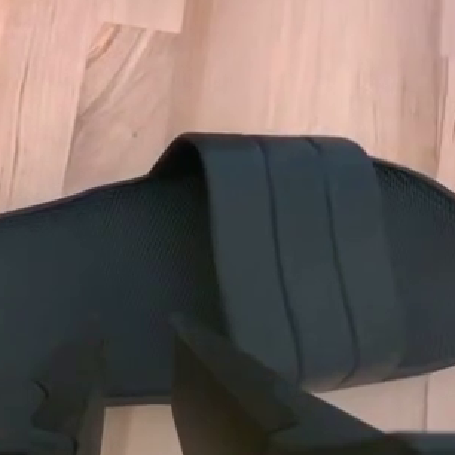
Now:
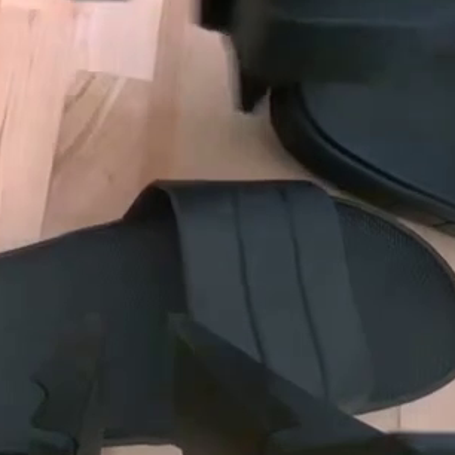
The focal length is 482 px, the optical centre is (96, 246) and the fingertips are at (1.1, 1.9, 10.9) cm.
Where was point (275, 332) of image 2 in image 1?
[305, 294]
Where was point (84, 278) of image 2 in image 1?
[108, 234]
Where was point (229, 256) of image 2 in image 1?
[260, 215]
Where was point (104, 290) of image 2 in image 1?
[129, 247]
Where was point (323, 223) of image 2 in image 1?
[362, 183]
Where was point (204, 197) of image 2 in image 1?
[235, 152]
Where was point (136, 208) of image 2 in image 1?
[162, 164]
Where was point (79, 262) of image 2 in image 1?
[103, 217]
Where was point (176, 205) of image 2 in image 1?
[205, 161]
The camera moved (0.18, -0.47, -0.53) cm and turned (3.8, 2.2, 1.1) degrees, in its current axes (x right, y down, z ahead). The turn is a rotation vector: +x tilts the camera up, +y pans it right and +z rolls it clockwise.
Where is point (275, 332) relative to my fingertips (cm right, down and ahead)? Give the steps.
Match in image 1: (305, 294)
Lens distortion: small
With the camera's turn undone = (305, 294) rotated by (-3.8, -2.2, -1.1) degrees = (286, 322)
Shift in x = 286 − 275 = 11 px
Pixels from centre = 286 − 96 = 190 px
Depth = (focal length × move right − pixels from centre × move ahead) / shift = (482 × 0.18 − 190 × (-0.53)) / 11 = (86.76 − (-100.7)) / 11 = 187.46 / 11 = 17.0 cm
Right of the camera = (x − centre x) × depth / focal length = (275 − 96) × 17.0 / 482 = 6.3 cm
Down from the camera = (y − centre y) × depth / focal length = (332 − 246) × 17.0 / 482 = 3.0 cm
Offset = (right, down, depth) − fingertips = (6.3, 3.0, 17.0) − (1.1, 1.9, 10.9) = (5.2, 1.1, 6.1) cm
Between the fingers? no
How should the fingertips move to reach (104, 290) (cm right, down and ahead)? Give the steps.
Match in image 1: (129, 247)
Lens distortion: small
With the camera's turn undone = (129, 247) rotated by (-3.8, -2.2, -1.1) degrees = (111, 279)
Shift in y = 279 − 290 = -11 px
Pixels from centre = 279 − 246 = 33 px
Depth = (focal length × move down − pixels from centre × move ahead) / shift = (482 × (-0.47) − 33 × (-0.53)) / (-11) = (-226.54 − (-17.49)) / (-11) = -209.05 / (-11) = 19.0 cm
Right of the camera = (x − centre x) × depth / focal length = (104 − 96) × 19.0 / 482 = 0.3 cm
Down from the camera = (y − centre y) × depth / focal length = (290 − 246) × 19.0 / 482 = 1.7 cm
Offset = (right, down, depth) − fingertips = (0.3, 1.7, 19.0) − (1.1, 1.9, 10.9) = (-0.8, -0.2, 8.1) cm
Between the fingers? no
